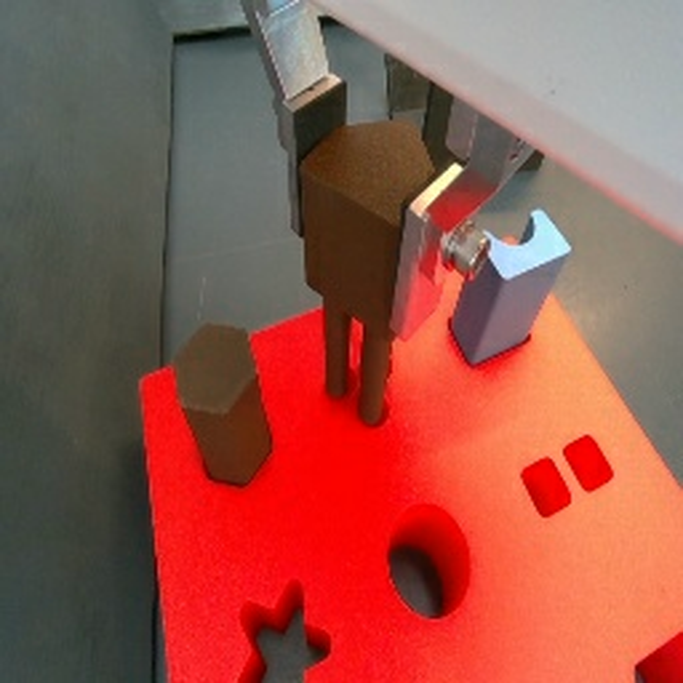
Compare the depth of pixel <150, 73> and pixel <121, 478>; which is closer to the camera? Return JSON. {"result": "pixel <121, 478>"}
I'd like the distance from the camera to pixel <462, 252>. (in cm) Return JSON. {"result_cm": 10.4}
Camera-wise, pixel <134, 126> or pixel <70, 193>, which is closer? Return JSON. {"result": "pixel <70, 193>"}
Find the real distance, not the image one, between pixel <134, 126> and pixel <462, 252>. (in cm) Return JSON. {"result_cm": 32.6}
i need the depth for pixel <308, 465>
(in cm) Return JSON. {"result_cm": 19.6}
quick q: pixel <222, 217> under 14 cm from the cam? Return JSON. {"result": false}
